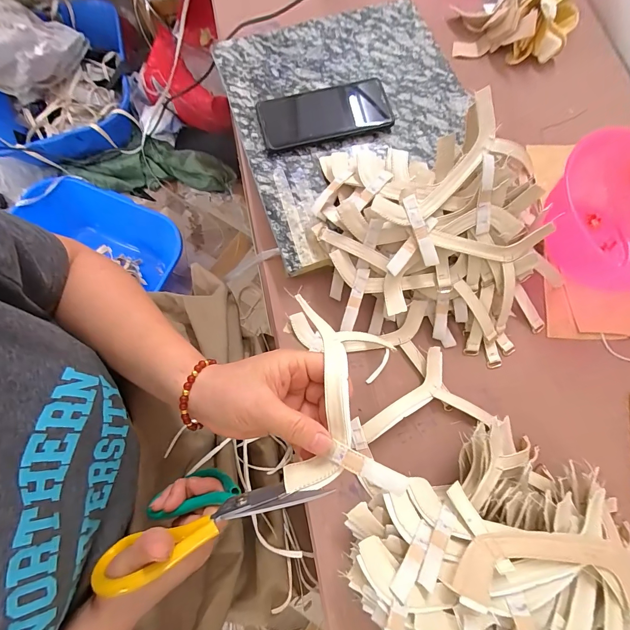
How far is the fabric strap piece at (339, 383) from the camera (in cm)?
25.6
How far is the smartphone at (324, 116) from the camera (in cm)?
42.3
